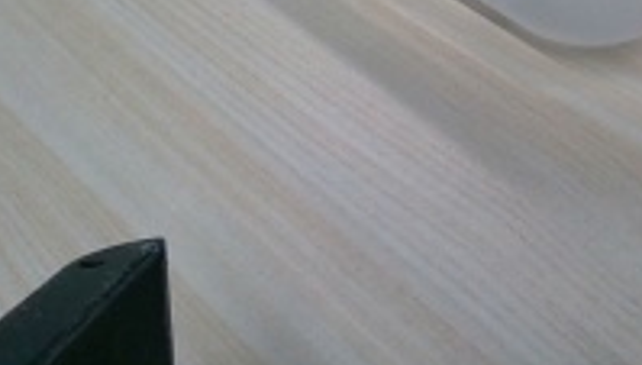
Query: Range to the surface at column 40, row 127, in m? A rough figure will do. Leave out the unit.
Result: 0.17
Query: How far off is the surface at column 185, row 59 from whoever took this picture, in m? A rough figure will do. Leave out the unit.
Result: 0.17
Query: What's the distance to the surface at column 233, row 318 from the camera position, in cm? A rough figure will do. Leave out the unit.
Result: 13
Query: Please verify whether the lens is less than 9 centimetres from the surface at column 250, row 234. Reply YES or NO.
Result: NO.
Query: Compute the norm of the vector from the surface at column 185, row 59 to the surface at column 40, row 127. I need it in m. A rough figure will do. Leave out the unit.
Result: 0.04
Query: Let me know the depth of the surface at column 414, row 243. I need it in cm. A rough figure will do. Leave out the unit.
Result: 13
